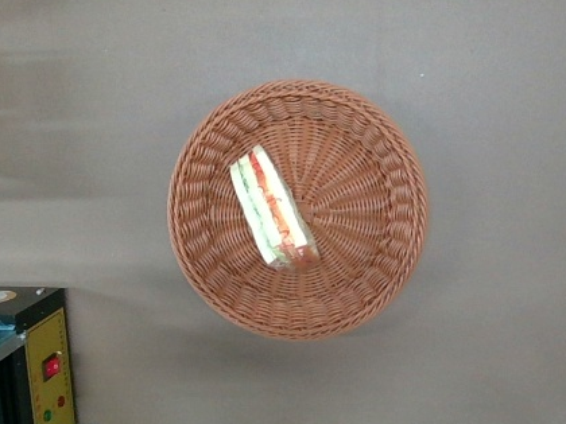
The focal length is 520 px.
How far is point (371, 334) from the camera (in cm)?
67.2
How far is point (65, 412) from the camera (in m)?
0.67
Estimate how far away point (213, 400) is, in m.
0.70
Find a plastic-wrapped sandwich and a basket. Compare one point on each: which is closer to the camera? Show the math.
Plastic-wrapped sandwich: at (278, 228), depth ≈ 52.8 cm
Basket: at (347, 163), depth ≈ 61.0 cm
Depths: 52.8 < 61.0
Closer to the camera: plastic-wrapped sandwich
